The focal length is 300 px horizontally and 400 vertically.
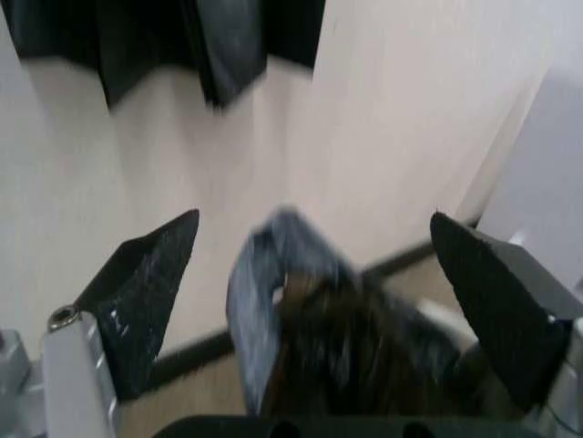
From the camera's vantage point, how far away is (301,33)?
0.33 meters

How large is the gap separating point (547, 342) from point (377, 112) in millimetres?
485

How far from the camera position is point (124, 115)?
1.039ft

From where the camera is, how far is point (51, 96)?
27.6 cm

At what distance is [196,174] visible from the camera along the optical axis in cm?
39.1

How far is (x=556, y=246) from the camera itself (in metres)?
0.77

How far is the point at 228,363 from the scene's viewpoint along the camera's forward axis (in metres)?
0.56

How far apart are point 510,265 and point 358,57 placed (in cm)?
41.3

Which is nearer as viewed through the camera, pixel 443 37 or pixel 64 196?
pixel 64 196

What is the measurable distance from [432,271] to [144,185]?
768 mm

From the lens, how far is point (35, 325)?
1.173ft

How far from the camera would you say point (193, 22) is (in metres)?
0.25

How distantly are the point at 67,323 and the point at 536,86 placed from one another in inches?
42.43

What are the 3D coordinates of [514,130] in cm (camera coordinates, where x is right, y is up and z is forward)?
(64.7, 20.0, 85.2)

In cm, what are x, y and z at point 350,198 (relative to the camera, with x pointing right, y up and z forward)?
(11.6, 3.5, 58.4)

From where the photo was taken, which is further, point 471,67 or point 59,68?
point 471,67

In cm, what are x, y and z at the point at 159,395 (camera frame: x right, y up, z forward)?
(-22.5, -22.1, 49.8)

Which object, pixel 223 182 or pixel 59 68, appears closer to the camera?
pixel 59 68

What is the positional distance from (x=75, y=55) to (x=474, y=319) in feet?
1.06

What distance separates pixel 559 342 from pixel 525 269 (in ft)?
0.06

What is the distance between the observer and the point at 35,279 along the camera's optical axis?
1.104ft

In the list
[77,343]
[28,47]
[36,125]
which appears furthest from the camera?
[36,125]

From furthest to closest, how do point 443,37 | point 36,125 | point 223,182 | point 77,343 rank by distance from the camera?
point 443,37, point 223,182, point 36,125, point 77,343
